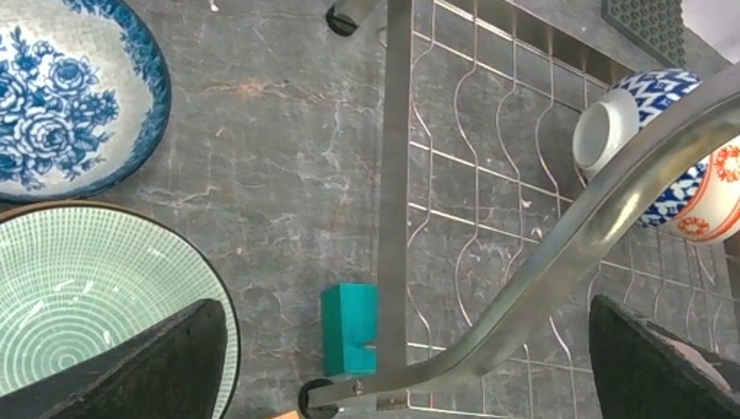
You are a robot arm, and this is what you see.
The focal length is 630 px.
Please report the distance between the lens and the point at x=232, y=374. Answer in centimeters. Return JSON. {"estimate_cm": 25.7}
Point to a pale green bowl. Return JSON. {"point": [50, 305]}
